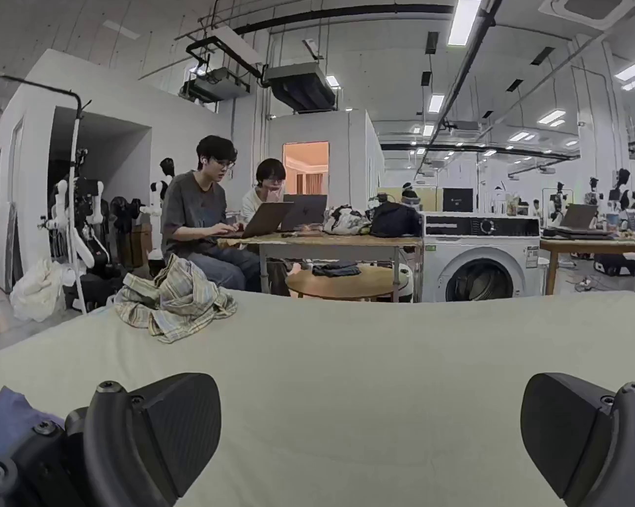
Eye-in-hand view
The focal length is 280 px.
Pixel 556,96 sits 4526mm from the camera.
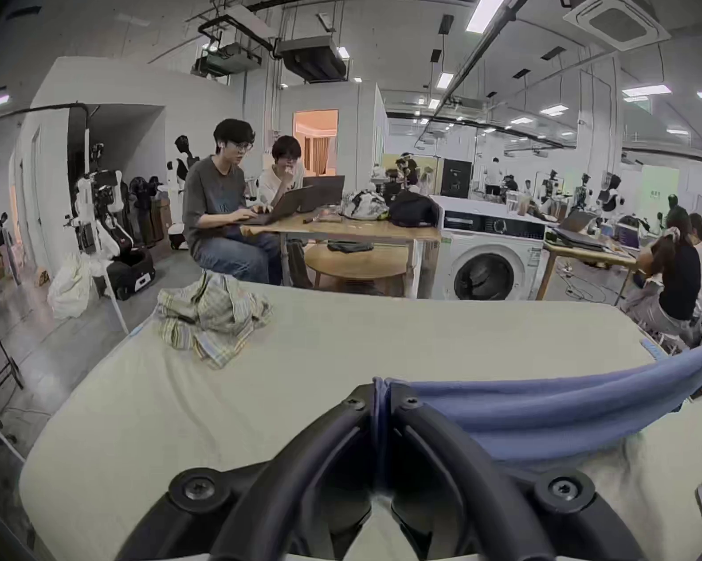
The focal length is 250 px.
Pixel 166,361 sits 531mm from the camera.
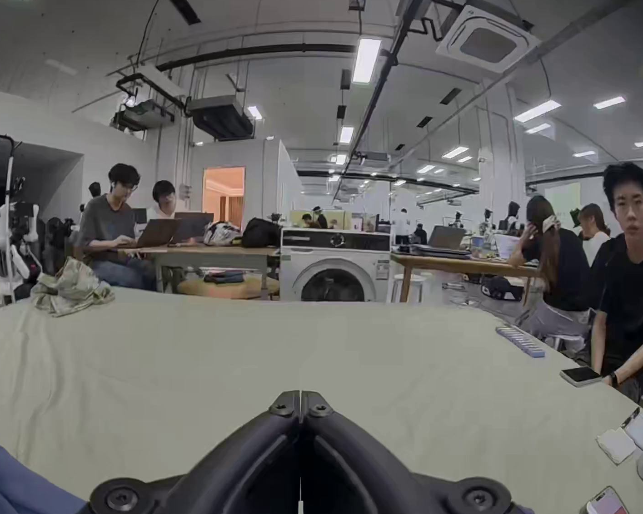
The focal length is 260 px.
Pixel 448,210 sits 7476mm from the camera.
